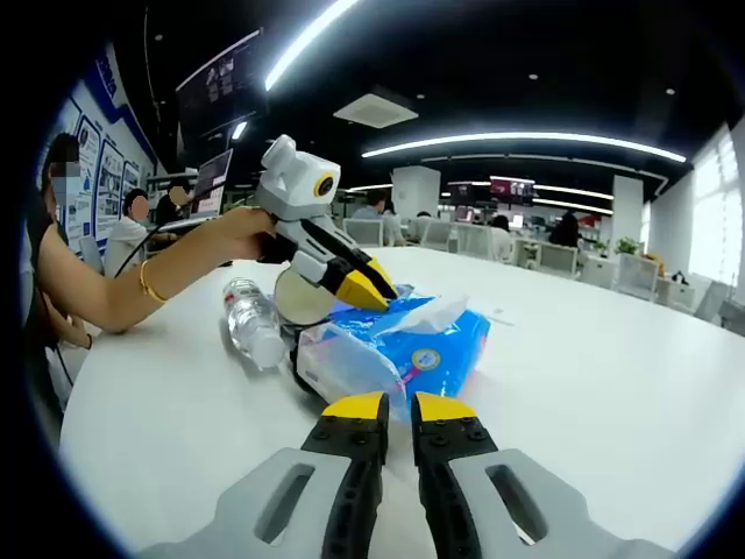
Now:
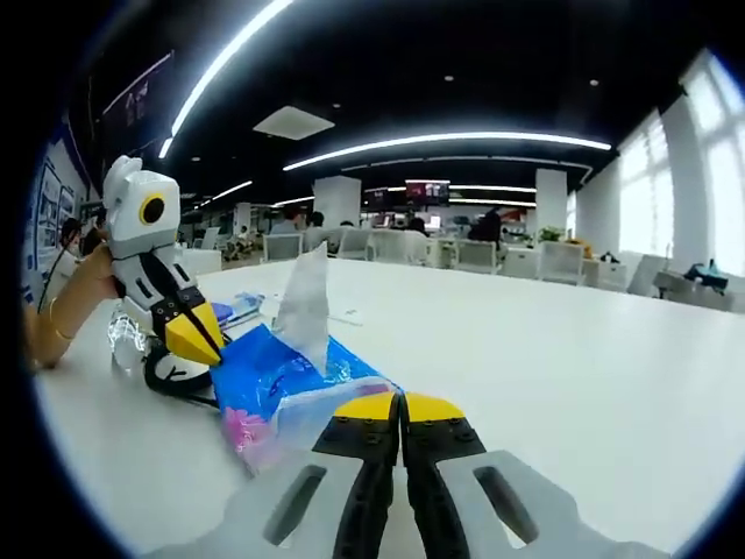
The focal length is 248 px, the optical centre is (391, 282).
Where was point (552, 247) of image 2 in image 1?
[629, 260]
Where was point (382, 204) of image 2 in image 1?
[466, 198]
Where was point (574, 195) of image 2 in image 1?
[649, 206]
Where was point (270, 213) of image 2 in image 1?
[345, 198]
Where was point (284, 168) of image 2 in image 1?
[363, 154]
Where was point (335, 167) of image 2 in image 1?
[415, 157]
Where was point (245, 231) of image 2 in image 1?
hidden
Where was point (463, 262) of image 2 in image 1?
[544, 265]
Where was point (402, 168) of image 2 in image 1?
[482, 163]
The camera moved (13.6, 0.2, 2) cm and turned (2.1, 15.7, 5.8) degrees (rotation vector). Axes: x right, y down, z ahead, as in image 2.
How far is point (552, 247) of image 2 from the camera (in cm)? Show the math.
Same point in image 1: (629, 260)
Lens distortion: too large to triangulate
Depth by eye ≈ 221.5 cm
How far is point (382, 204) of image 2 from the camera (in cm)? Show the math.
Same point in image 1: (466, 198)
Lens distortion: small
With the camera's turn undone = (466, 198) rotated by (-2.1, -15.7, -5.8) degrees = (388, 208)
Parallax in x = 388 - 382 = 6 px, too small to triangulate
Depth by eye ≈ 386.0 cm
